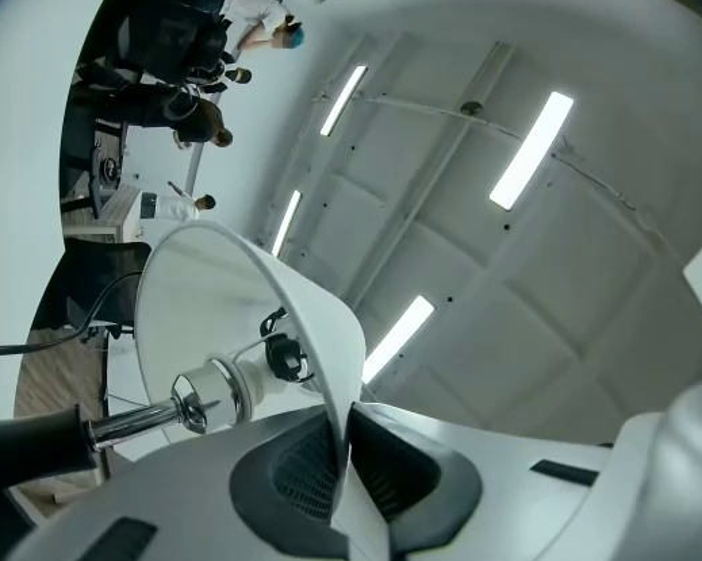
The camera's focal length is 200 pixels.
Is the spot at pixel (390, 304) more in the foreground than the spot at pixel (520, 281)? Reply YES or NO.

NO

The spot at pixel (453, 372) and the spot at pixel (386, 385): which is further from the camera?

the spot at pixel (386, 385)

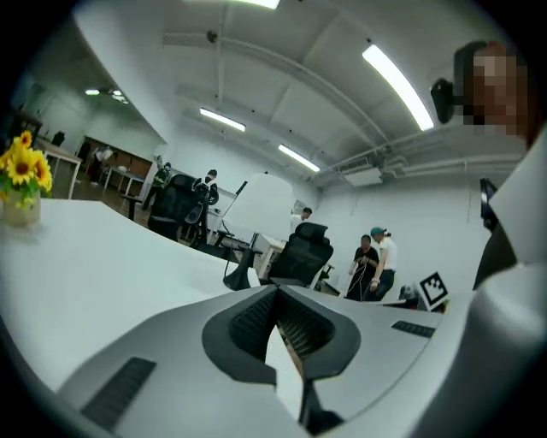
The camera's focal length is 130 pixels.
Is the spot at pixel (334, 233) more in the foreground than the spot at pixel (232, 216)? Reply YES or NO.

NO

The spot at pixel (183, 116) and the spot at pixel (181, 178): which is further from the camera?

the spot at pixel (183, 116)

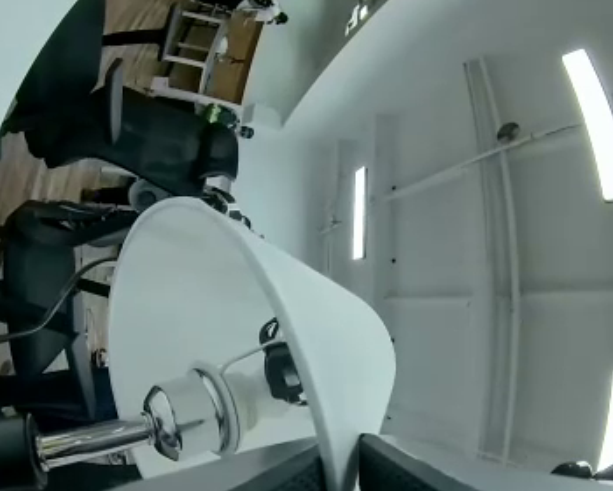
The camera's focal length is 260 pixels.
Is the spot at pixel (524, 195) more in the foreground than the spot at pixel (452, 237)? Reply YES or NO.

YES

The spot at pixel (270, 93) and the spot at pixel (512, 377): which is further from the camera?

the spot at pixel (270, 93)

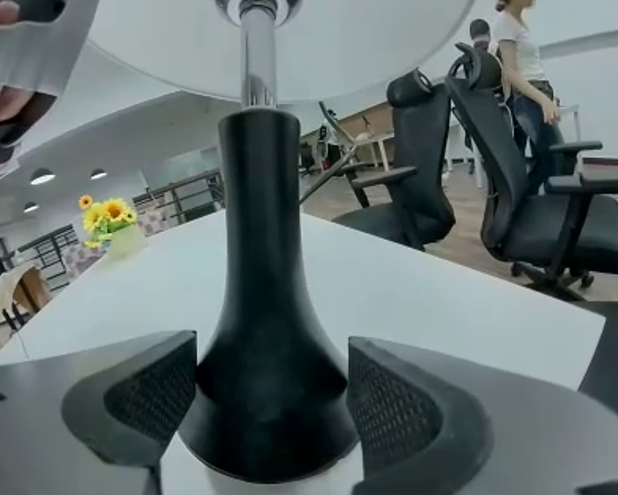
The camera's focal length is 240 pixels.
Is the spot at pixel (486, 292) more in the foreground than the spot at pixel (89, 104)? Reply YES or NO.

YES

The spot at pixel (364, 306) and the spot at pixel (275, 134): which is further from the camera?

the spot at pixel (364, 306)

